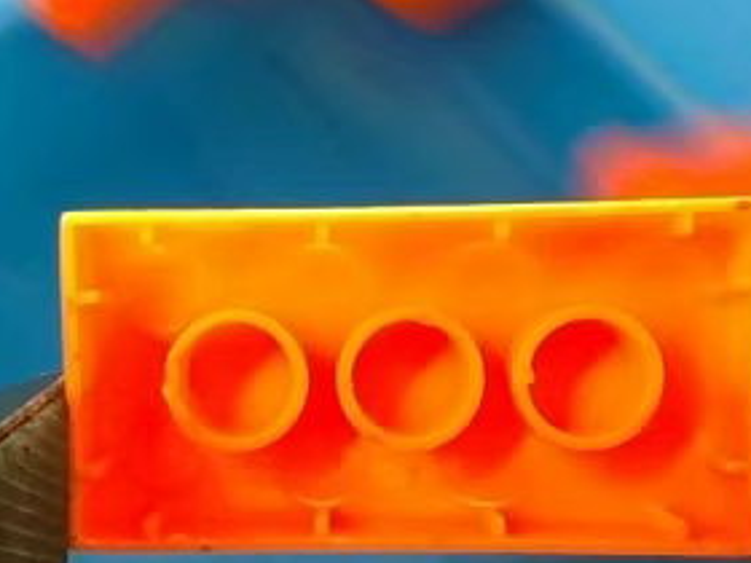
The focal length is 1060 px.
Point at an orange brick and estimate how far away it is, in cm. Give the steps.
Position in the image: (443, 379)
Endpoints: (417, 210), (417, 545)
Apparent size = 545 - 210 = 335 px
True size ≈ 2.9 cm
Depth = focal length × true size / apparent size = 1060 × 2.9 / 335 = 9.2 cm
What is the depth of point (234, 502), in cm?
9.6
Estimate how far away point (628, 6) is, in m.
0.182
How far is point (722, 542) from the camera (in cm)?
8.9
